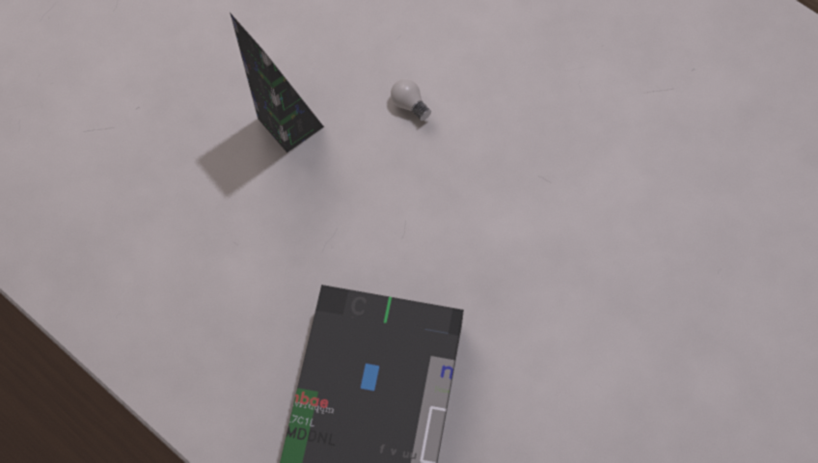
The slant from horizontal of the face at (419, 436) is 0 degrees.
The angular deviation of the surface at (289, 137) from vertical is 0 degrees.
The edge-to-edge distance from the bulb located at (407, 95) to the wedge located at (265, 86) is 2 inches.
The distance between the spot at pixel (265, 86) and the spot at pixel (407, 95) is 5 inches.
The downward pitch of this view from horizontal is 67 degrees.
